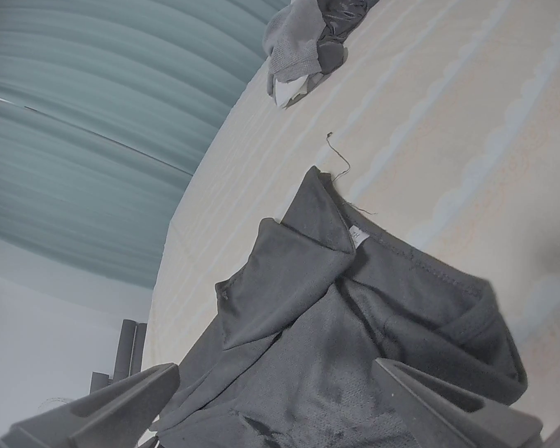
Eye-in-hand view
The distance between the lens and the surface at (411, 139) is 15.7 centimeters.
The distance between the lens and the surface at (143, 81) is 114.6 centimeters.
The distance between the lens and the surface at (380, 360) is 7.6 centimeters.
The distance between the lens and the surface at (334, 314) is 13.2 centimeters.
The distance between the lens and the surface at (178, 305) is 49.5 centimeters.
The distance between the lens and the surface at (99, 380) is 133.0 centimeters.
